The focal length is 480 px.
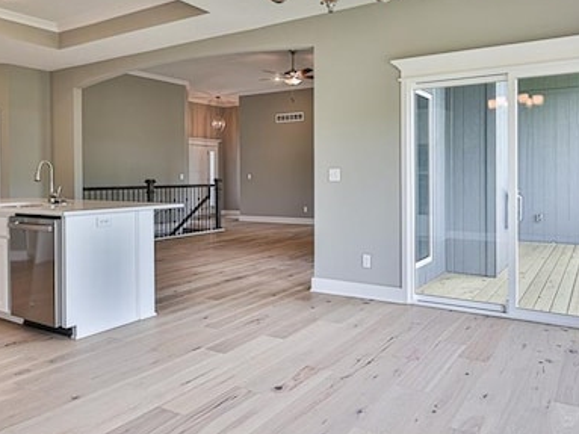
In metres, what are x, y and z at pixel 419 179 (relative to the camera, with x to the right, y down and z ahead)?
(1.25, -0.36, 4.49)

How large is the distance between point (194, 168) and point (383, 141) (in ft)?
32.2

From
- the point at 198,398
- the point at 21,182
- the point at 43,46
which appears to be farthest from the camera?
the point at 21,182

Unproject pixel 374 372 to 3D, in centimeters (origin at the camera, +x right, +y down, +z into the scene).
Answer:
(52, 94, 298)

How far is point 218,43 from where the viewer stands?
5577 millimetres

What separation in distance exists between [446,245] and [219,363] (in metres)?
2.55

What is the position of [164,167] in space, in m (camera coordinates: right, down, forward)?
(-2.59, -1.07, 10.35)

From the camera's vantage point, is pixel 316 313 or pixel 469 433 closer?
pixel 469 433

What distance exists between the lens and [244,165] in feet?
40.9

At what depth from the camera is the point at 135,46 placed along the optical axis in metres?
6.06

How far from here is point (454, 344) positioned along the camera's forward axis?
3400 millimetres

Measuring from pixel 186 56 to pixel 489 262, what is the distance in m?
4.25

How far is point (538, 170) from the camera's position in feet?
12.6

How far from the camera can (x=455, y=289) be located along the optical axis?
4503mm

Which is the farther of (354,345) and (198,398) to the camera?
(354,345)

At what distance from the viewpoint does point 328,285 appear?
195 inches

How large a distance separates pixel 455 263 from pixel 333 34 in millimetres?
2582

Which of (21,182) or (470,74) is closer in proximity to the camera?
(470,74)

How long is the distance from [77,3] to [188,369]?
13.9ft

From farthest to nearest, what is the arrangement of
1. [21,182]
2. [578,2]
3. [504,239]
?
[21,182]
[504,239]
[578,2]

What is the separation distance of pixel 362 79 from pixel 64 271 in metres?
3.02

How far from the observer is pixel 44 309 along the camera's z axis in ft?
12.7

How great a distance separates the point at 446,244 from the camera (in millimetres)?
4662
